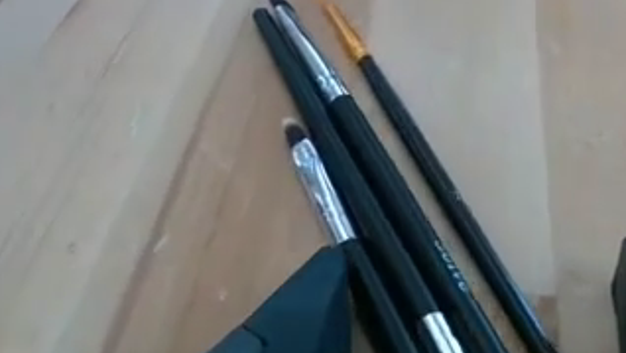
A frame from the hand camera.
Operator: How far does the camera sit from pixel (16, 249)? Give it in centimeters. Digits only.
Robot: 14.1
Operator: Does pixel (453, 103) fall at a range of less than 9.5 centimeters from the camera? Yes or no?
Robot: no
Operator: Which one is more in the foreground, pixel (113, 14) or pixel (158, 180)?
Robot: pixel (158, 180)
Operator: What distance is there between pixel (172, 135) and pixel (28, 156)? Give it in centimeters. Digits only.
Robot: 3.3
